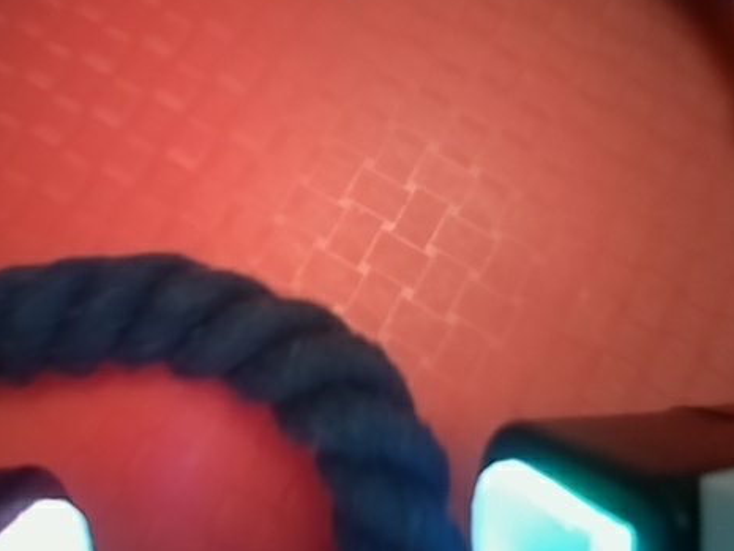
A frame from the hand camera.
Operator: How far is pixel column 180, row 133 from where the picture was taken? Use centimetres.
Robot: 8.8
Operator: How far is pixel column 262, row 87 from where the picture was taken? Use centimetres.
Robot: 9.2
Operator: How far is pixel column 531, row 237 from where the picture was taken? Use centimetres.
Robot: 9.6
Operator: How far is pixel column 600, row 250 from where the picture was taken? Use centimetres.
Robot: 9.7
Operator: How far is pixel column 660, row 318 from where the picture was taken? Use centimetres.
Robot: 9.7
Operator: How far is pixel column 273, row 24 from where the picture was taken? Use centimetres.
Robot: 9.4
